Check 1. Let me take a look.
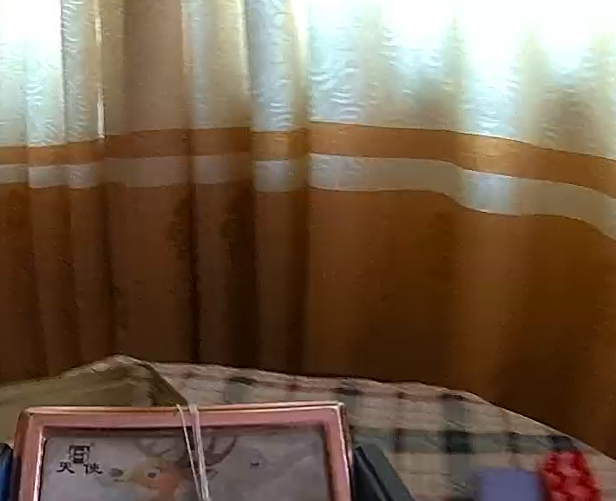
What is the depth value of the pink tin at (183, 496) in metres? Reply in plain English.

About 0.092 m.

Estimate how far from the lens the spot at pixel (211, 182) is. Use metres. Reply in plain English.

Around 0.618 m.

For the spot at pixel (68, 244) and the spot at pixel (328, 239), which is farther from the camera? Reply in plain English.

The farther one is the spot at pixel (68, 244).

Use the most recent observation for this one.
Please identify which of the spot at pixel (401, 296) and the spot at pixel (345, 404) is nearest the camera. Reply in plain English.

That's the spot at pixel (345, 404).

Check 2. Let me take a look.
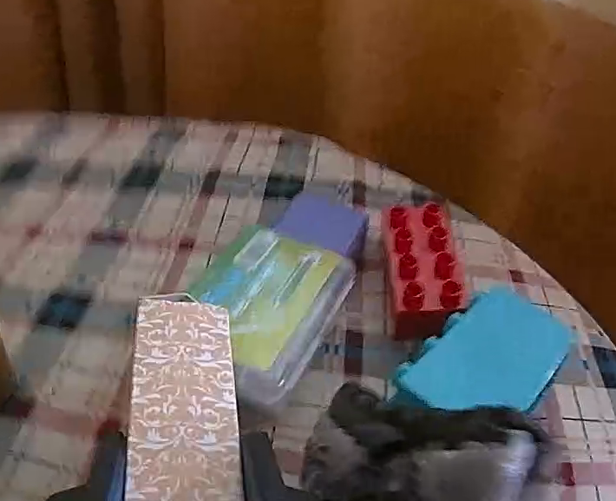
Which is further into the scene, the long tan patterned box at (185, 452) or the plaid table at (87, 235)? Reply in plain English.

I'd go with the plaid table.

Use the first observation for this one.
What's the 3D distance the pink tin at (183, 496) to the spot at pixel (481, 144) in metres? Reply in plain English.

I get 0.426 m.

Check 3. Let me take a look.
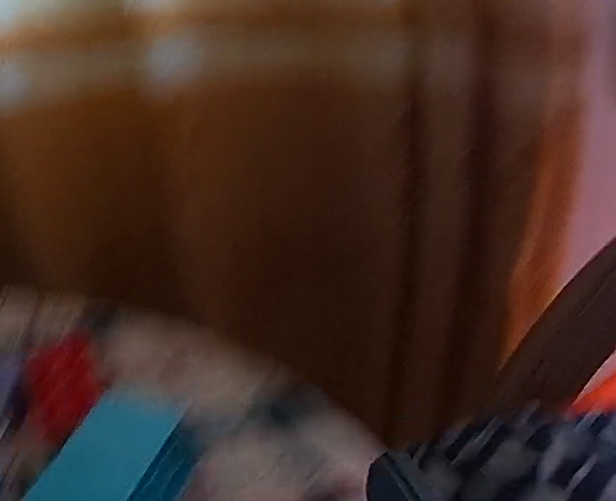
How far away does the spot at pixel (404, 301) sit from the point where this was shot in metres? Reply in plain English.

It's roughly 0.442 m from the lens.

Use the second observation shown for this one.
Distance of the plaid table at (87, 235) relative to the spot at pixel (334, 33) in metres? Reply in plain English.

Just about 0.268 m.

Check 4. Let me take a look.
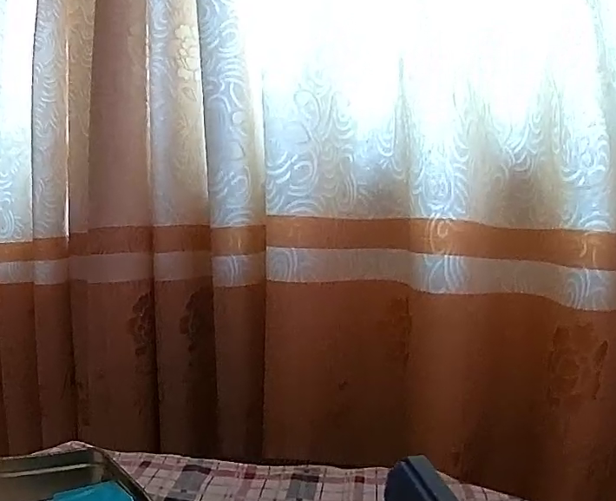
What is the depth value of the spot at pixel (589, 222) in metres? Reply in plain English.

Maybe 0.420 m.

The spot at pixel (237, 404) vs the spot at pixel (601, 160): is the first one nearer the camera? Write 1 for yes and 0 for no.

0

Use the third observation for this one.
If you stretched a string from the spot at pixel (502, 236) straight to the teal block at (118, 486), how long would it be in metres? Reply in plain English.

Best guess: 0.322 m.

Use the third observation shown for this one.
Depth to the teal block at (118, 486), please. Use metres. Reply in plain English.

I'd estimate 0.166 m.

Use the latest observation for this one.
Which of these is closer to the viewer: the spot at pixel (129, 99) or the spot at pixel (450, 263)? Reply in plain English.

The spot at pixel (450, 263), by the look of it.

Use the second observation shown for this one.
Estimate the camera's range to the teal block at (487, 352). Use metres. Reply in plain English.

The teal block at (487, 352) sits about 0.172 m away.

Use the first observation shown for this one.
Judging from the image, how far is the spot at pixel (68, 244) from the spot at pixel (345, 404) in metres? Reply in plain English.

They're about 0.539 m apart.

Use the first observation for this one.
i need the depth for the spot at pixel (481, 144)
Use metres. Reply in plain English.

Maybe 0.452 m.

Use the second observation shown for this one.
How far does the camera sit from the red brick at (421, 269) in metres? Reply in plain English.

About 0.226 m.

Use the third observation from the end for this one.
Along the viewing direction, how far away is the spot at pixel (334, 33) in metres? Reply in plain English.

0.410 m.

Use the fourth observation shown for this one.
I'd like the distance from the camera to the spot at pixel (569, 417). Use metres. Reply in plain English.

That's 0.425 m.

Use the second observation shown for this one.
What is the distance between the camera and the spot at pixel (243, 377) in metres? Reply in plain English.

It's 0.167 m away.

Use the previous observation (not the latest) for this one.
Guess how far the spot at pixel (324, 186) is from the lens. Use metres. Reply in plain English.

The depth is 0.464 m.

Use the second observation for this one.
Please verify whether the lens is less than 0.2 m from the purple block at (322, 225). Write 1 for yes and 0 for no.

0

